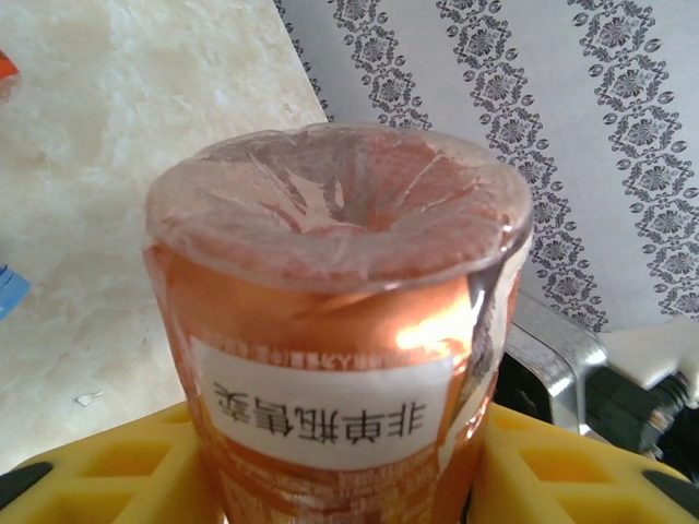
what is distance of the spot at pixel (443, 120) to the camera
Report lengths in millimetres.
About 595 mm.
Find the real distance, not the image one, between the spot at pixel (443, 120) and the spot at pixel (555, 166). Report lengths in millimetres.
160 mm or so.
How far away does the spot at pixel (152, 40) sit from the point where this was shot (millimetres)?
I'd say 368 mm.
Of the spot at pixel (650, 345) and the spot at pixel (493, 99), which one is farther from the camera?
The spot at pixel (493, 99) is deeper.
